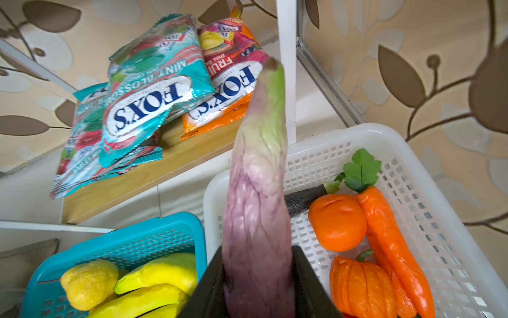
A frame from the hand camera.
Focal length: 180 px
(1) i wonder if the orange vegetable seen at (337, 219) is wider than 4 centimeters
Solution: yes
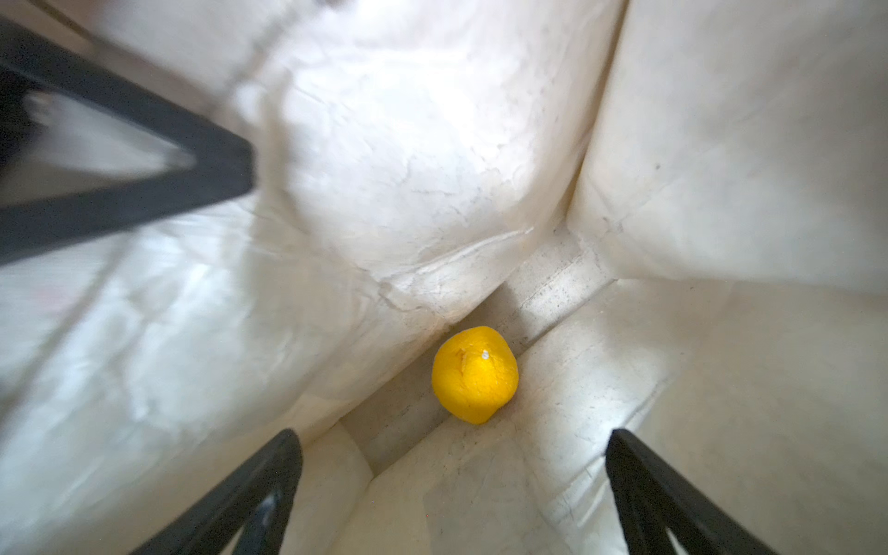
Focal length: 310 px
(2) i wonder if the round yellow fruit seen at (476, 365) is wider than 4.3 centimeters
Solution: yes
